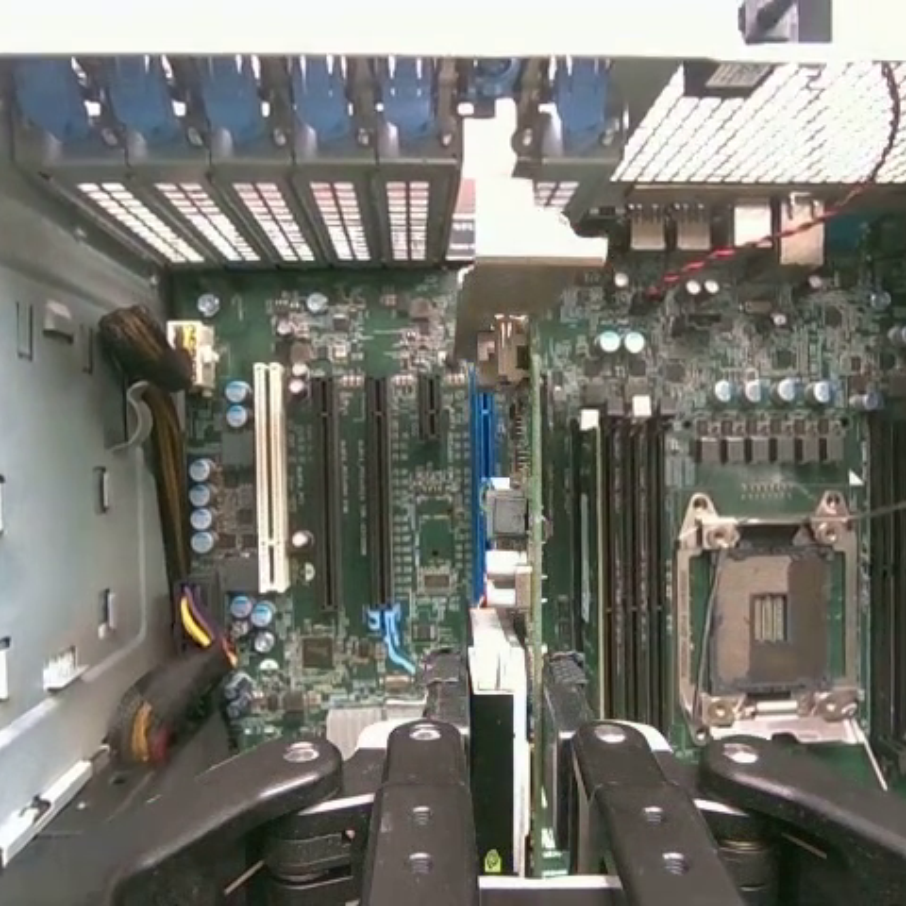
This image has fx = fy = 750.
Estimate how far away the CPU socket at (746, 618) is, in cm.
32.0
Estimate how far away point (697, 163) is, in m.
0.24
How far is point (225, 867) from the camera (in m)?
0.09
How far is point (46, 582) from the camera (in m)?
0.20
